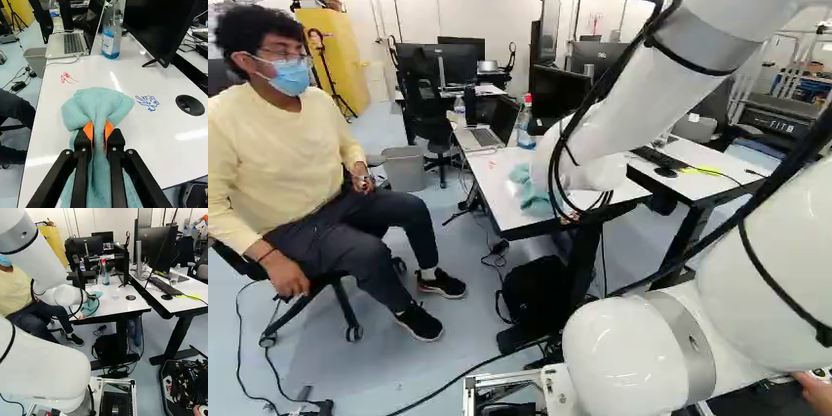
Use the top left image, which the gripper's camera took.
the red line drawing located at (x=68, y=79) observed depth	422 millimeters
dist the red line drawing located at (x=68, y=79) to the green towel located at (x=100, y=101)	294 millimeters
further back: the black monitor located at (x=158, y=25) or pixel (x=128, y=182)	the black monitor located at (x=158, y=25)
